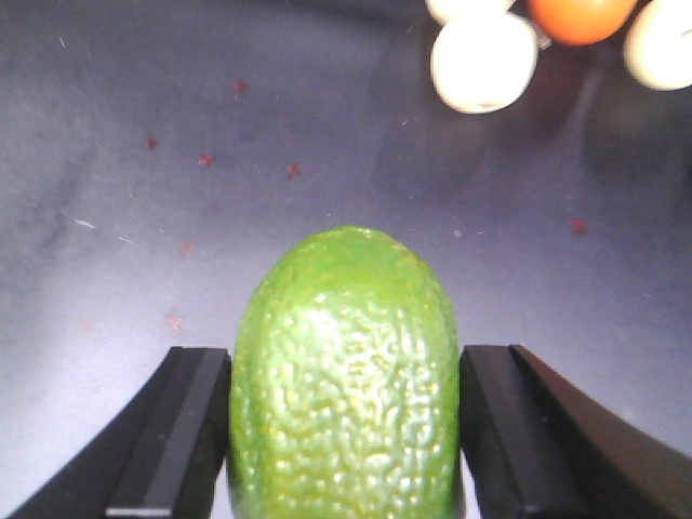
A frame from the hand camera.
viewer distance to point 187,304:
39.9 centimetres
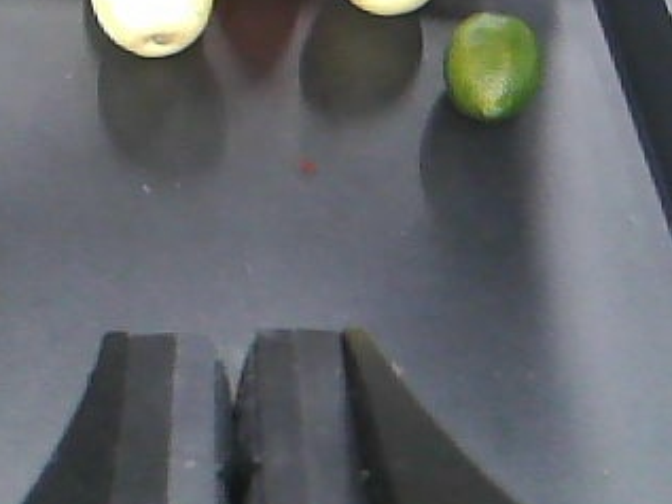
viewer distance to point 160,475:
9.0 centimetres
